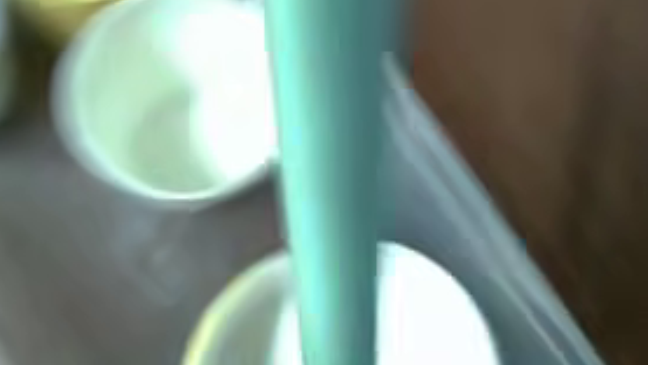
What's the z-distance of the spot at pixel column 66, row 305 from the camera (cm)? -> Approximately 32.7 cm.
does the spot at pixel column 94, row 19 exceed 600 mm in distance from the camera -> No
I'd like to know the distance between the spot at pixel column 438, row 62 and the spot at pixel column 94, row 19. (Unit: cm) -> Looks like 17.8 cm.
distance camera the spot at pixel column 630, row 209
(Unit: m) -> The spot at pixel column 630, row 209 sits about 0.380 m away.
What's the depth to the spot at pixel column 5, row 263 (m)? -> It's about 0.326 m away.
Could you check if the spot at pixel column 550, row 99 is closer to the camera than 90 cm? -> Yes
